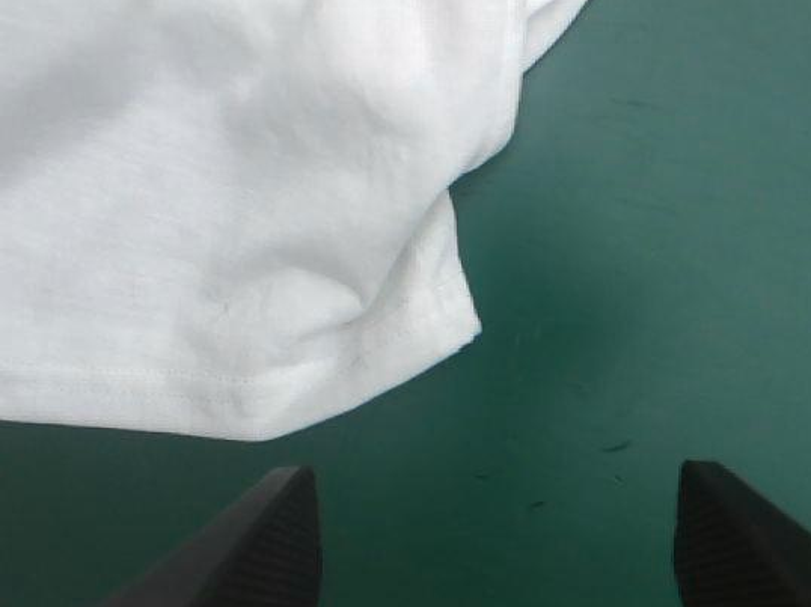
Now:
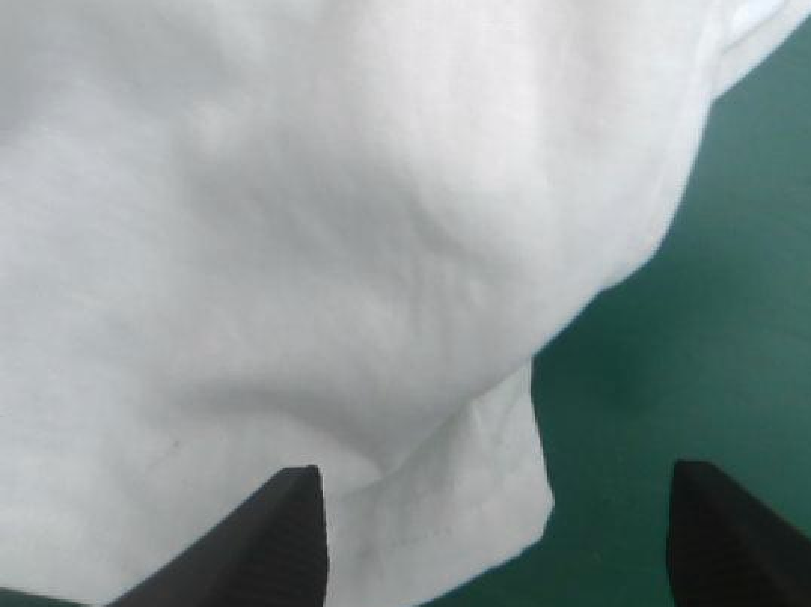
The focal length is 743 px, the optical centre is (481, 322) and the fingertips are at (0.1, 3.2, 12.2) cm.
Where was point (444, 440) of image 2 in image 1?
[399, 274]
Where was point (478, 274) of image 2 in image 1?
[403, 141]
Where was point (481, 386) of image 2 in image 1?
[414, 215]
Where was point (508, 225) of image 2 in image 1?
[416, 107]
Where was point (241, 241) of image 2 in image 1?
[264, 158]
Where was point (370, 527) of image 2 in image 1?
[358, 346]
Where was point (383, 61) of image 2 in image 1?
[339, 25]
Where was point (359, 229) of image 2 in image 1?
[333, 128]
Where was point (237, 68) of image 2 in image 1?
[257, 50]
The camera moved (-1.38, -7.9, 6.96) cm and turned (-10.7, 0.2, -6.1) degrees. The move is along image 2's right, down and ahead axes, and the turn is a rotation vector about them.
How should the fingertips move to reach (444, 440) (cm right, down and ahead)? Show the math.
Same point in image 1: (399, 274)
Lens distortion: small
Without the rotation = (399, 274) rotated by (10.7, -0.2, 6.1) degrees = (407, 122)
Shift in y = 122 − 440 = -318 px
Pixels from centre = 122 − 322 = -200 px
Depth = (focal length × move down − pixels from centre × move ahead) / shift = (743 × (-7.9) − (-200) × 6.96) / (-318) = (-5869.7 − (-1392)) / (-318) = -4477.7 / (-318) = 14.1 cm
Right of the camera = (x − centre x) × depth / focal length = (444 − 481) × 14.1 / 743 = -0.7 cm
Down from the camera = (y − centre y) × depth / focal length = (440 − 322) × 14.1 / 743 = 2.2 cm
From the fingertips = (right, down, depth) − fingertips = (-0.7, 2.2, 14.1) − (0.1, 3.2, 12.2) = (-0.8, -1.0, 1.9) cm
Would closing now pinch that exact spot? no
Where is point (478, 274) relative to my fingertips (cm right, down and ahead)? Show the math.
Same point in image 1: (403, 141)
Lens distortion: small
Without the rotation = (403, 141) rotated by (10.7, -0.2, 6.1) degrees = (424, -23)
Shift in y = -23 − 274 = -297 px
Pixels from centre = -23 − 322 = -345 px
Depth = (focal length × move down − pixels from centre × move ahead) / shift = (743 × (-7.9) − (-345) × 6.96) / (-297) = (-5869.7 − (-2401.2)) / (-297) = -3468.5 / (-297) = 11.7 cm
Right of the camera = (x − centre x) × depth / focal length = (478 − 481) × 11.7 / 743 = 0.0 cm
Down from the camera = (y − centre y) × depth / focal length = (274 − 322) × 11.7 / 743 = -0.8 cm
From the fingertips = (right, down, depth) − fingertips = (0.0, -0.8, 11.7) − (0.1, 3.2, 12.2) = (-0.1, -4.0, -0.5) cm
Would closing now pinch that exact spot? no
